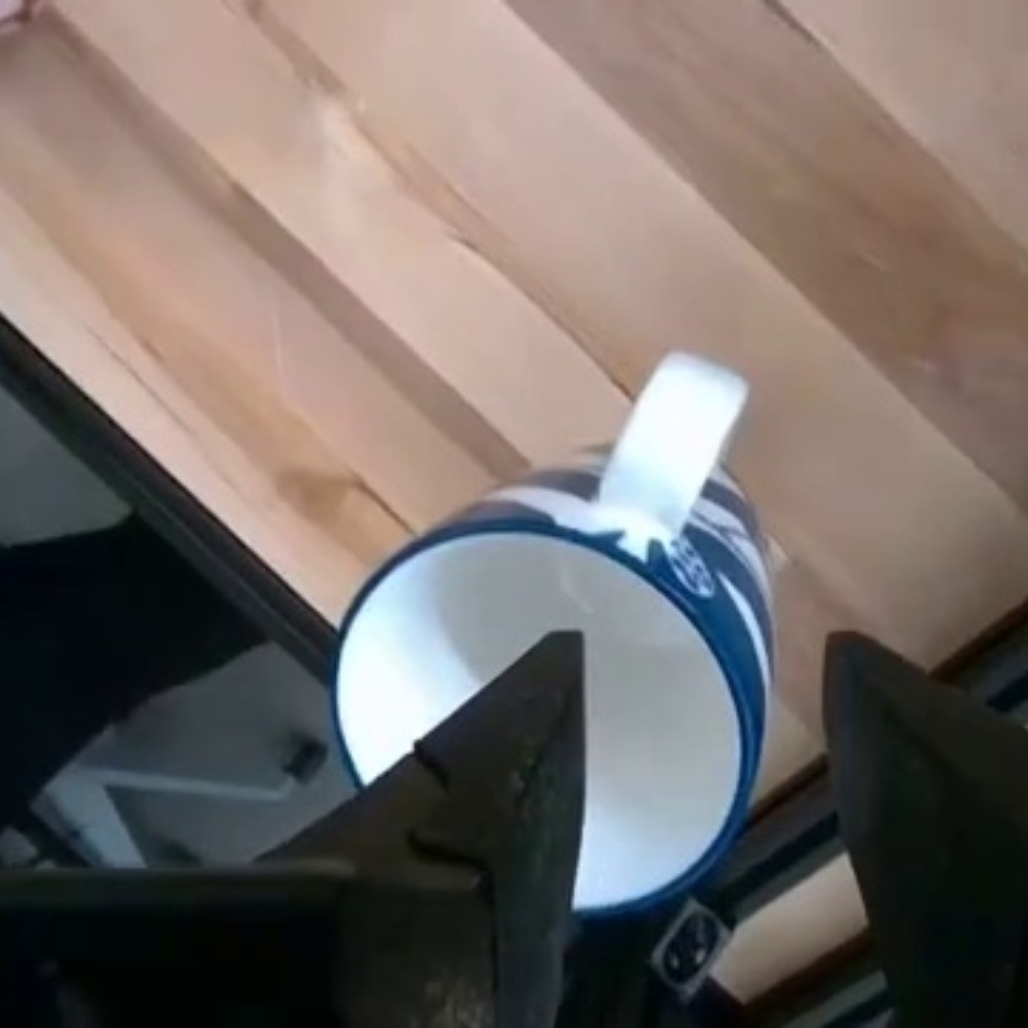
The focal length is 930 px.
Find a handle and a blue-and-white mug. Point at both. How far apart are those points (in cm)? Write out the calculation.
Handle: pixel (683, 415), depth ≈ 16.4 cm
Blue-and-white mug: pixel (609, 546), depth ≈ 15.9 cm
Difference across the image ≈ 2.6 cm
Depth difference = 16.4 - 15.9 = 0.5 cm
Straight-line distance = sqrt(difference across the image^2 + depth difference^2) = sqrt(2.6^2 + 0.5^2) = 2.6 cm
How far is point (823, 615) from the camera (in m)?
0.27
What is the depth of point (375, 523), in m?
0.29
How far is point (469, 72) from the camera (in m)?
0.24
